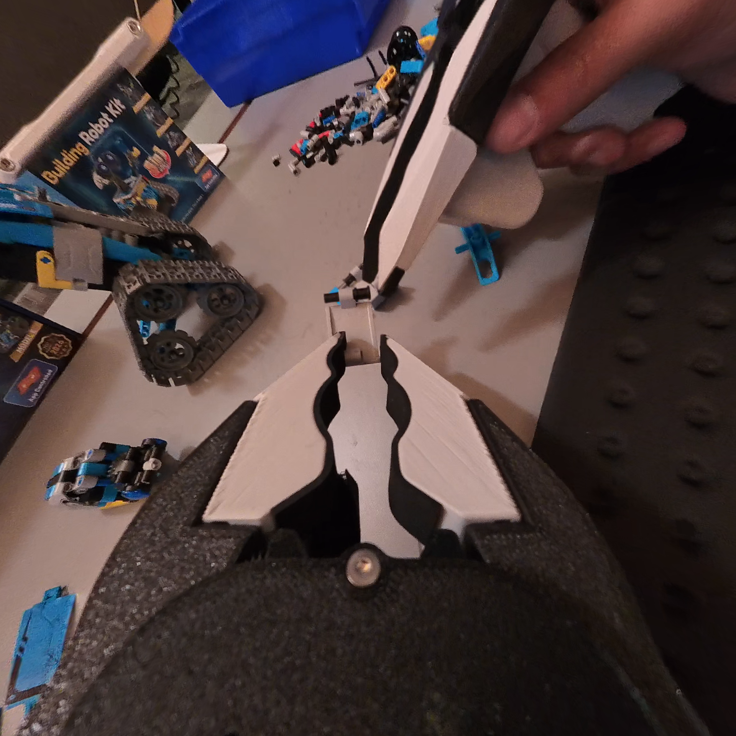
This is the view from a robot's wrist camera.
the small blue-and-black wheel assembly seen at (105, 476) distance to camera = 0.214 m
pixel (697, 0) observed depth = 0.095 m
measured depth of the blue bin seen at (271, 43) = 0.409 m
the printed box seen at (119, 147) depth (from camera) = 0.340 m
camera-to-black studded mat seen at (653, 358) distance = 0.128 m
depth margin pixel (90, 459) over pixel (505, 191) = 0.078 m
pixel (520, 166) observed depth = 0.125 m
